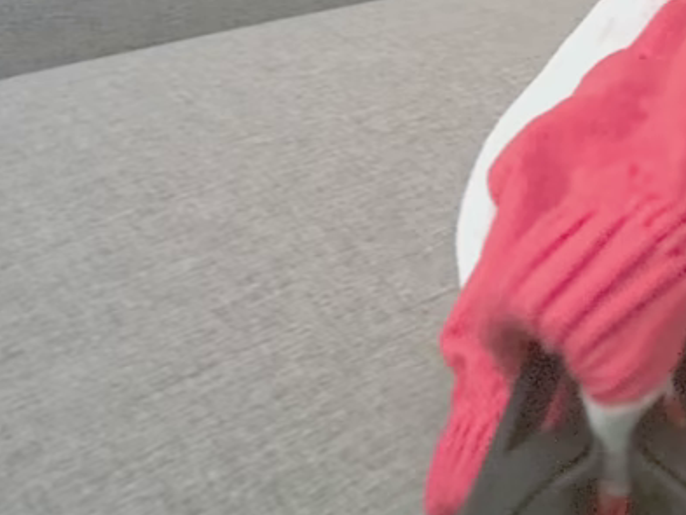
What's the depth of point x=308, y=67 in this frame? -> 27.5 cm
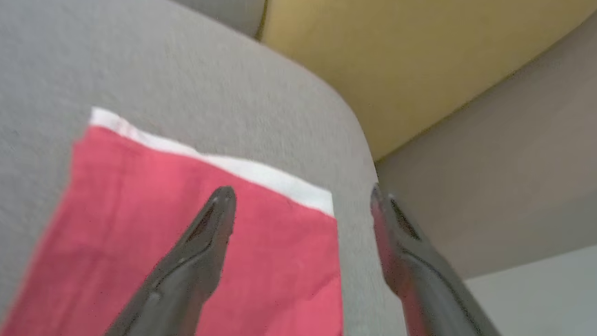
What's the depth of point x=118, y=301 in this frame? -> 16.2 cm
